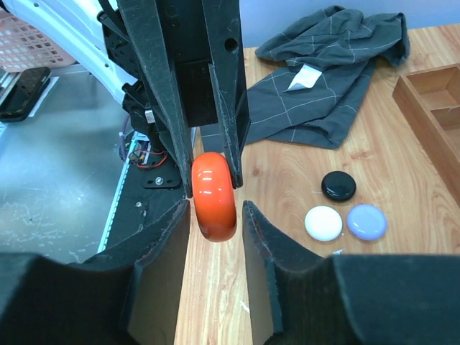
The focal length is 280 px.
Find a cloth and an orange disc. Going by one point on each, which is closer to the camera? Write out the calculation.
Cloth: pixel (339, 42), depth ≈ 51.6 cm
Orange disc: pixel (211, 180), depth ≈ 13.4 cm
Depths: 13.4 < 51.6
Answer: orange disc
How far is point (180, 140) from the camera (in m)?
0.156
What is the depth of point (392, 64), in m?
0.516
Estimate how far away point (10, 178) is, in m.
0.550
